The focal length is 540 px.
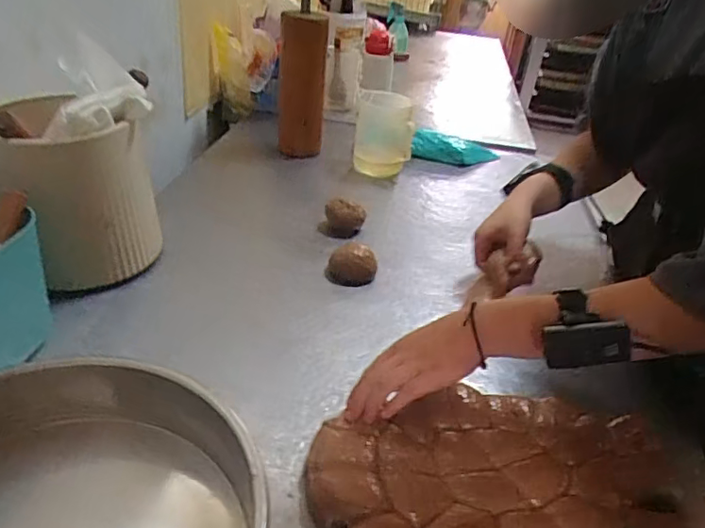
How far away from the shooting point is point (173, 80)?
113.7 cm

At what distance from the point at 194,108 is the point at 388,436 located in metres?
0.932

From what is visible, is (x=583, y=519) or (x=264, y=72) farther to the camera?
(x=264, y=72)

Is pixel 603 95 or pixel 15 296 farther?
pixel 603 95

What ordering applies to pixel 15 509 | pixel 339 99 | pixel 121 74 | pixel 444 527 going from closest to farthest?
pixel 444 527, pixel 15 509, pixel 121 74, pixel 339 99

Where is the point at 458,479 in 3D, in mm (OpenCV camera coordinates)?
(96, 195, 492)

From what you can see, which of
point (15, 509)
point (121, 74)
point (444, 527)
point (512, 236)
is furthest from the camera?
point (512, 236)

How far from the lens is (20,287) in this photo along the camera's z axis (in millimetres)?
561

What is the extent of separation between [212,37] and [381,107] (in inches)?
17.72

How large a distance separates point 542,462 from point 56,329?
0.547 metres

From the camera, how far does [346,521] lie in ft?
1.479

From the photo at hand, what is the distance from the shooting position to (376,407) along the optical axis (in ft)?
1.717

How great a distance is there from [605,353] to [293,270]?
0.444 metres

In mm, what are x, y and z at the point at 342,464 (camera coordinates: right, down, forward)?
(-9, 181, 491)

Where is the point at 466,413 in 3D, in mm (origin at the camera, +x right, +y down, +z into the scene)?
(117, 153, 556)

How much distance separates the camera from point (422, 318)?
726 mm

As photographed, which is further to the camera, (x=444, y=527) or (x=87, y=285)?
(x=87, y=285)

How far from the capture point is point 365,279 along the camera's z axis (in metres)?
0.773

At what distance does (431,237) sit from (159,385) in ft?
1.688

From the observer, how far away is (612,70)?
0.681 meters

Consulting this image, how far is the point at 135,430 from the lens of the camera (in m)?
0.533

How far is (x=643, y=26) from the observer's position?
65.5 cm

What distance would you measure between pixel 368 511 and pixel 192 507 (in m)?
0.200
